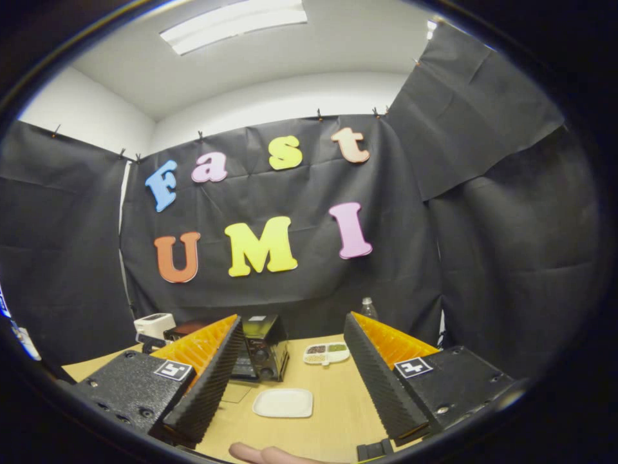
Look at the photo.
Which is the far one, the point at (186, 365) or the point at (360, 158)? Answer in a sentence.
In this photo, of the point at (186, 365) and the point at (360, 158), the more distant one is the point at (360, 158).

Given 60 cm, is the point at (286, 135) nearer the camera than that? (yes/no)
No.

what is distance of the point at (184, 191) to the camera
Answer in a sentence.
The estimated depth of the point at (184, 191) from the camera is 107.3 cm.

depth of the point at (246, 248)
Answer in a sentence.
The camera sees the point at (246, 248) at a depth of 101.2 cm.

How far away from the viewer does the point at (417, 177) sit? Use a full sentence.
The distance from the camera to the point at (417, 177) comes out to 103.5 cm.

